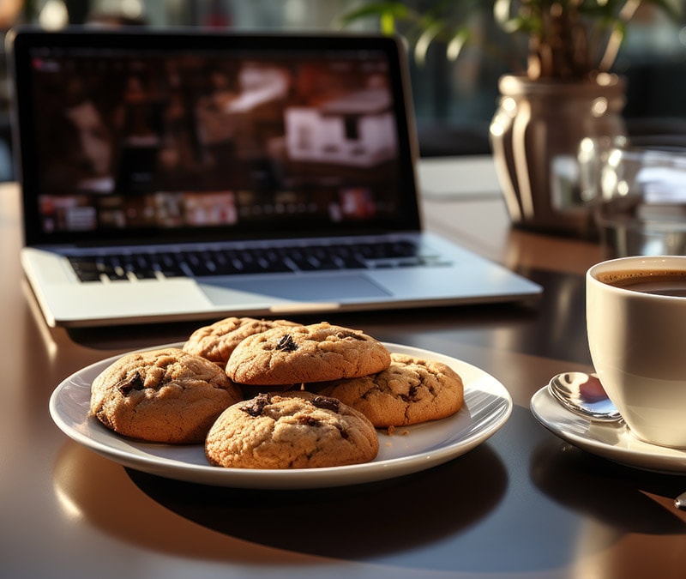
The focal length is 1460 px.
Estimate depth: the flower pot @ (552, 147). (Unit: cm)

116.2 centimetres

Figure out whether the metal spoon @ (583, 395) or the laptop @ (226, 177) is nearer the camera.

The metal spoon

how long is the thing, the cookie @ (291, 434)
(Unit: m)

0.075 metres

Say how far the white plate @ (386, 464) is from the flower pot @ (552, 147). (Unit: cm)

57.6 centimetres

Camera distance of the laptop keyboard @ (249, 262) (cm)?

102.8 centimetres

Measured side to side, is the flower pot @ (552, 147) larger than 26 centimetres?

No

